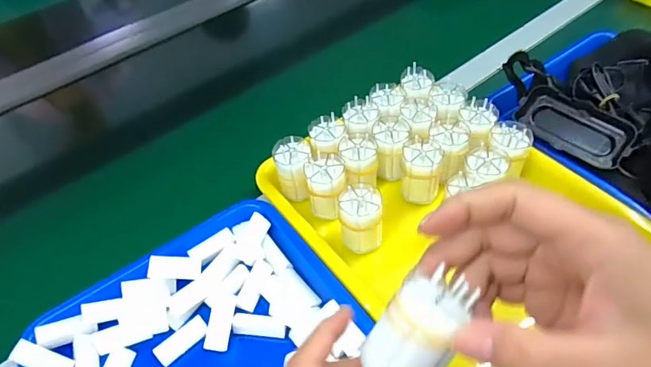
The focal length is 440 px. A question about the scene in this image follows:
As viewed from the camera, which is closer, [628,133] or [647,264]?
[647,264]

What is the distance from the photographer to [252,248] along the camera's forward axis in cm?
42.8

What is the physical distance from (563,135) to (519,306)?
0.277 m

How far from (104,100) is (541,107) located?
4.750 feet

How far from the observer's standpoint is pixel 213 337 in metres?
0.373

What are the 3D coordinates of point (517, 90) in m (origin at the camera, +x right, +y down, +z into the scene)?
(0.218, -0.105, 0.503)

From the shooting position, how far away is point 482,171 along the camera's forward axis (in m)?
0.410

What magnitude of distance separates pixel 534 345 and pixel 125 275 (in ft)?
1.146

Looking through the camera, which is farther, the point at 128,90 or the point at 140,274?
the point at 128,90

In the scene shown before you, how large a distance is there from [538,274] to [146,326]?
31.8 centimetres

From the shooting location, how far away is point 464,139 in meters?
0.434

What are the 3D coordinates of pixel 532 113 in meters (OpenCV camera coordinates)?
(0.226, -0.076, 0.484)

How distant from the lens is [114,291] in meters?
0.398

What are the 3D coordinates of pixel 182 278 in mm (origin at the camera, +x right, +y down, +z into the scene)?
(-133, 88, 413)

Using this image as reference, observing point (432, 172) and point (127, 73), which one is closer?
point (432, 172)

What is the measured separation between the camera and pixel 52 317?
37.9cm

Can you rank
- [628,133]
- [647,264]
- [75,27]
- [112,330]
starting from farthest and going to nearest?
[75,27]
[628,133]
[112,330]
[647,264]

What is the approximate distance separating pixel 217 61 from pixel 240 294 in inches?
56.10

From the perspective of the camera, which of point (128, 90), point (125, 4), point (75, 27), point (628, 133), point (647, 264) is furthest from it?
point (128, 90)

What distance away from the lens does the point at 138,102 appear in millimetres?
1586

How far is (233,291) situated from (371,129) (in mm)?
208

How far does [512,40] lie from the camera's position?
0.649m

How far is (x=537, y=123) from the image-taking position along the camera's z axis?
48.4 centimetres
